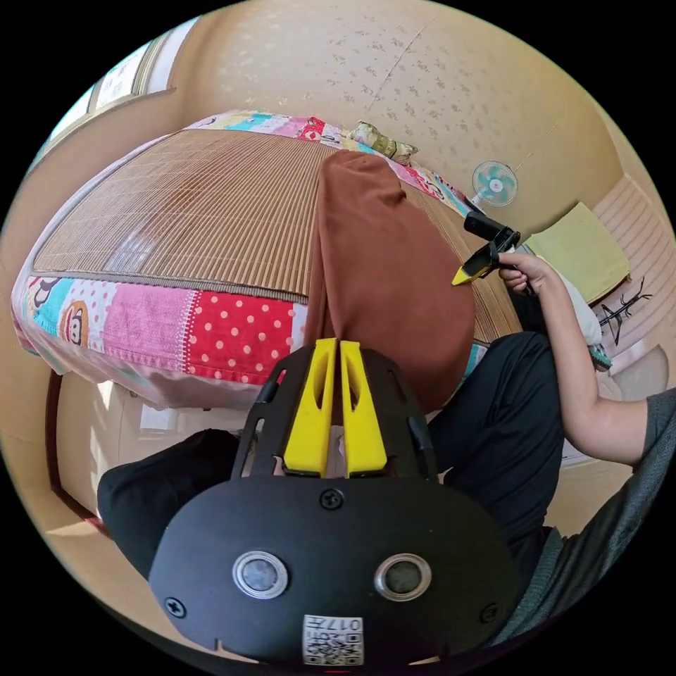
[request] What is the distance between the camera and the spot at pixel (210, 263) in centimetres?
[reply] 23.4 centimetres
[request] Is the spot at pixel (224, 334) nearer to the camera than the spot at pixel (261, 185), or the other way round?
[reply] the spot at pixel (224, 334)
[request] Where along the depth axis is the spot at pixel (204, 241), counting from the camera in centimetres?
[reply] 24.5 centimetres
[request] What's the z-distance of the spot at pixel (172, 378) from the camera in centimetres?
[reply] 20.5 centimetres
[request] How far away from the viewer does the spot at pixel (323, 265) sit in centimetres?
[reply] 26.9 centimetres
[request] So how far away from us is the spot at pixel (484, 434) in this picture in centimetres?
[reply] 31.0 centimetres
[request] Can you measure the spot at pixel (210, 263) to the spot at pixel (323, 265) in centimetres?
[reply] 16.6 centimetres
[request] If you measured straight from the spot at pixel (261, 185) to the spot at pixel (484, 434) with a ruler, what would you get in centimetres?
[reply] 72.9 centimetres
